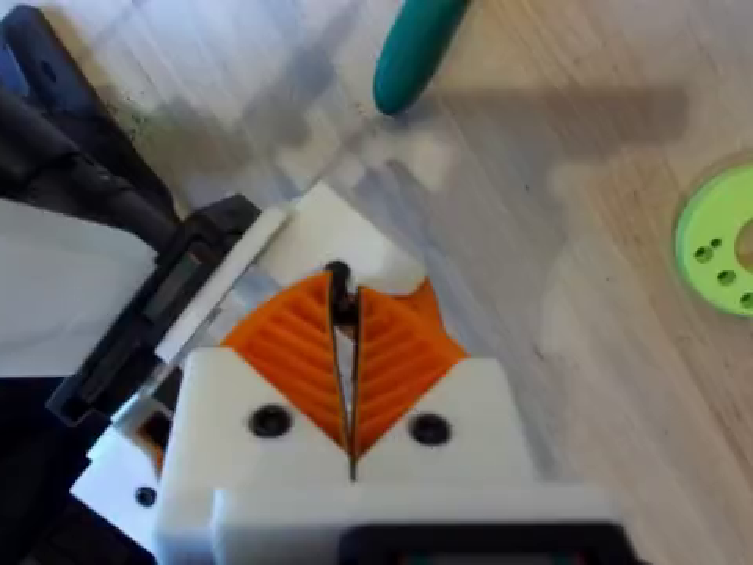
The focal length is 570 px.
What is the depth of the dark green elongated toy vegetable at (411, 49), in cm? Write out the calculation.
Real span ≈ 3.5 cm
Edge pixels: (386, 36), (440, 64)
Apparent span = √((440 - 386)² + (64 - 36)²) = 61 px
Depth = focal length · real span / apparent span = 570 · 3.5 / 61 = 32.7 cm
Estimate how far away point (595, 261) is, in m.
0.359
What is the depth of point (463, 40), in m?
0.340
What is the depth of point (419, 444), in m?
0.129
